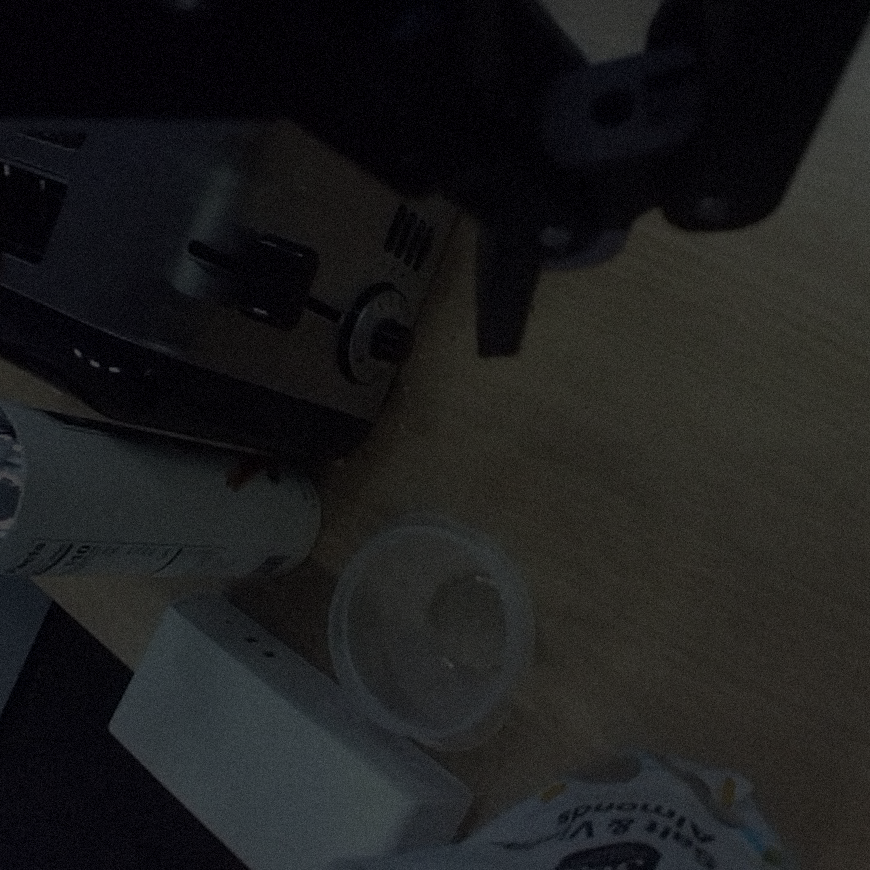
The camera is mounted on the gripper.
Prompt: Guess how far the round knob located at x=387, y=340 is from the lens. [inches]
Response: 16.6 inches

